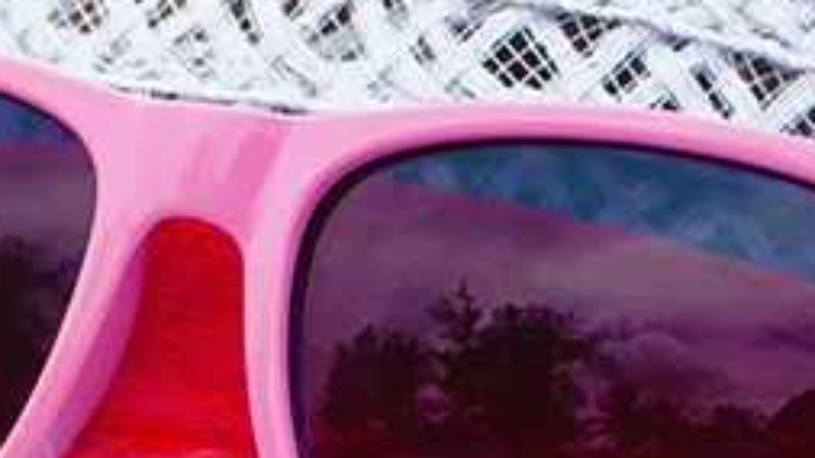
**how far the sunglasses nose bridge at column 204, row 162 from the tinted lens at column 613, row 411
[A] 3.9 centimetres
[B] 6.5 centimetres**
A

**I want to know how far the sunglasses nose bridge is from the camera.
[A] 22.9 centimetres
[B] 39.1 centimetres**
A

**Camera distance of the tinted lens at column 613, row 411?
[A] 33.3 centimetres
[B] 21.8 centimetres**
B

